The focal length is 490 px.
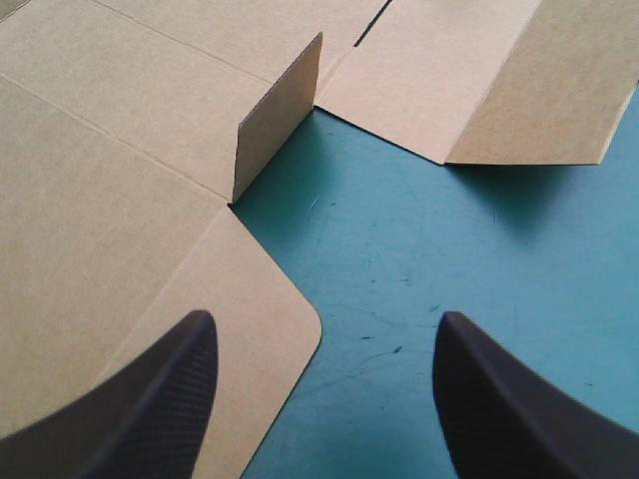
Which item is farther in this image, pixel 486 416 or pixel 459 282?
pixel 459 282

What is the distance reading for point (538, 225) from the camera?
0.308m

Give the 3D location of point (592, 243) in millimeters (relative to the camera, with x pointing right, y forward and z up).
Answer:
(165, 300, -17)

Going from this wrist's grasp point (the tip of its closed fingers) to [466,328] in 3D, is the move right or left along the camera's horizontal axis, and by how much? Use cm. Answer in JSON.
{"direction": "right", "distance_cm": 3.1}

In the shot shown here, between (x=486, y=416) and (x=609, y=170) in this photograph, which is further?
(x=609, y=170)

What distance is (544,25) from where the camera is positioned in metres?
0.368

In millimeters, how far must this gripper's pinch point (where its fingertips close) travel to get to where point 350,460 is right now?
170

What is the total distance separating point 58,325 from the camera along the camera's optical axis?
303 millimetres

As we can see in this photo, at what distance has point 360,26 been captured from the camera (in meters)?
0.389

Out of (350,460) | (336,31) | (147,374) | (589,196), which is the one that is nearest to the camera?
(147,374)

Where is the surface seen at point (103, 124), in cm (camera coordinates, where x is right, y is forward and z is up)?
(-15.9, 36.7, 6.8)

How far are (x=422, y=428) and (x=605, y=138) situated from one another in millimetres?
179

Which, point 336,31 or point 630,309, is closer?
point 630,309

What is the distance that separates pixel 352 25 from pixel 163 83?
0.154 meters

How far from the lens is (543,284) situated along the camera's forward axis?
0.292 m

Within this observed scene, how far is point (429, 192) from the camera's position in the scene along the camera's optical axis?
0.324m

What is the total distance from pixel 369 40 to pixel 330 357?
0.241 metres

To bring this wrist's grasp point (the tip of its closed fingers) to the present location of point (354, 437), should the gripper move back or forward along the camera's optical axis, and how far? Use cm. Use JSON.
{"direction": "forward", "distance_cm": 14.4}

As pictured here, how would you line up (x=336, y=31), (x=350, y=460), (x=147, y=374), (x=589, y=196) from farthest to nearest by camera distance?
(x=336, y=31)
(x=589, y=196)
(x=350, y=460)
(x=147, y=374)

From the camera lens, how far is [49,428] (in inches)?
2.79

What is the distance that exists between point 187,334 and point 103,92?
33.2 cm

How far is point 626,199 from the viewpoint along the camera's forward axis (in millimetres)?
311

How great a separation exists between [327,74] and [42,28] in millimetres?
247

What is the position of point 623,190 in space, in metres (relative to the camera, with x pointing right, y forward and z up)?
(0.192, 0.313, 0.017)

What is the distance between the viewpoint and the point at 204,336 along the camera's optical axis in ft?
0.356

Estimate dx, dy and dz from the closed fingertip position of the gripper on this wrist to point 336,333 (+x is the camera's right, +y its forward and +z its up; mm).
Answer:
(9, 168, -37)
